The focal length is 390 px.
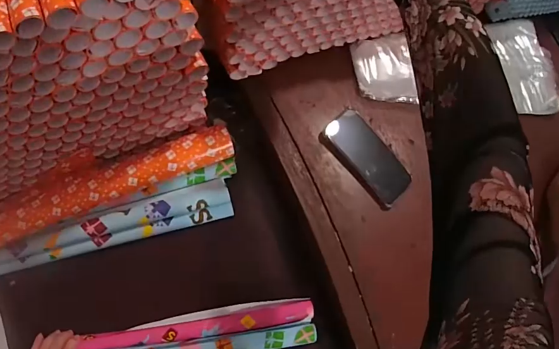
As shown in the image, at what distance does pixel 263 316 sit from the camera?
0.584 meters

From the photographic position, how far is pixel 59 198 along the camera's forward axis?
20.28 inches

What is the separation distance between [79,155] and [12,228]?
0.162m

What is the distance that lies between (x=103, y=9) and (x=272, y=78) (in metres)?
0.378

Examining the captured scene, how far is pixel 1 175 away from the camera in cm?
45.4

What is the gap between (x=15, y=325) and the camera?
0.533 metres

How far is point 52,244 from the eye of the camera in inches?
21.55

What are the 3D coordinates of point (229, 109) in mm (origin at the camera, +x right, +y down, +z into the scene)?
(-91, -123, 724)

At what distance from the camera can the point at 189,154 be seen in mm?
580

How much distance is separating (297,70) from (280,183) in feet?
0.684

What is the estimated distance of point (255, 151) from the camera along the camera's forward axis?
0.704m

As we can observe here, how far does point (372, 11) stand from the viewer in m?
0.623

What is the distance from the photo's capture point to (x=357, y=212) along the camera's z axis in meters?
0.608

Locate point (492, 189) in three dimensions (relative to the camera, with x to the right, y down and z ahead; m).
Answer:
(0.147, 0.003, 0.237)

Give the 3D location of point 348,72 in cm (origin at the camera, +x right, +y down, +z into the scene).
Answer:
(13.0, -18.1, 67.3)
